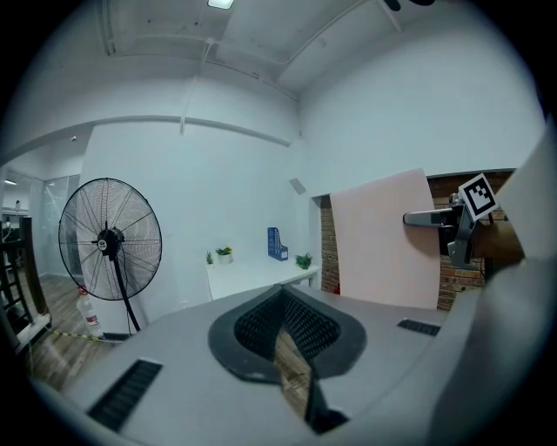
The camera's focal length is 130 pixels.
1. Where in the image can you see the file holder?
(277, 245)
2. Who is nearer to the camera, the spot at (314, 250) or the spot at (192, 246)?
the spot at (192, 246)
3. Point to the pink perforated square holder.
This photo doesn't show any pink perforated square holder.
